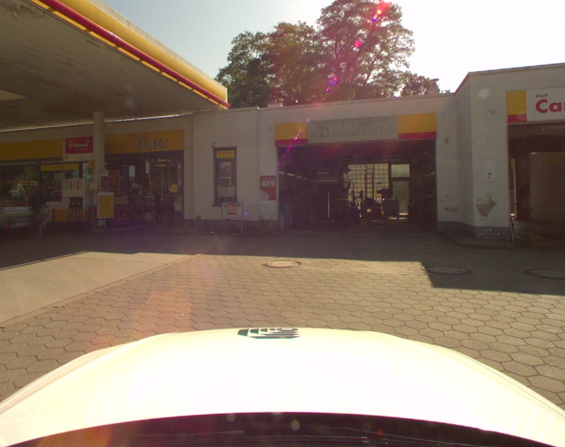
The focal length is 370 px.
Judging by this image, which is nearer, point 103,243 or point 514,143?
point 103,243

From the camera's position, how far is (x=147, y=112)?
46.6 feet

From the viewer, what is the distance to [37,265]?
25.4 ft

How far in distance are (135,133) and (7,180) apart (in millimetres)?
8284

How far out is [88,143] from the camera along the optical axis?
14.1m

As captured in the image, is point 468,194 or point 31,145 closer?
point 468,194

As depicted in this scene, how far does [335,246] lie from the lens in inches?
390

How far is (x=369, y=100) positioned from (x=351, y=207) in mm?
7811

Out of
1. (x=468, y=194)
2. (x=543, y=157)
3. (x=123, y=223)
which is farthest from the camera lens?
(x=543, y=157)

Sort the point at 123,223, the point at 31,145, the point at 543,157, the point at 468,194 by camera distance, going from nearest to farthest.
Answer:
the point at 468,194 < the point at 123,223 < the point at 31,145 < the point at 543,157

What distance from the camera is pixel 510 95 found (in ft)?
32.2

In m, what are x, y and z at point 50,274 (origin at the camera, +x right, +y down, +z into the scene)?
(-4.31, 0.93, 6.76)

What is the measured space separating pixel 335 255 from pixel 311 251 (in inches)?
28.2

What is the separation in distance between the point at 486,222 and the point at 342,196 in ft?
35.5

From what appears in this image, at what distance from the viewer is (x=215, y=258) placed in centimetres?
840

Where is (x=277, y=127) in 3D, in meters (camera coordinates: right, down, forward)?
(-0.22, -3.52, 13.45)

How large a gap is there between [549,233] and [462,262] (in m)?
6.60

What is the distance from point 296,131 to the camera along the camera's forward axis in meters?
13.3

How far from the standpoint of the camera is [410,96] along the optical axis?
1231cm

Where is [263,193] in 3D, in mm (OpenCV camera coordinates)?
(-758, -1103, 13838)

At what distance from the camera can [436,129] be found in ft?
40.1

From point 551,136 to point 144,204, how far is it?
1462cm

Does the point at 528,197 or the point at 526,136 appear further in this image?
the point at 528,197
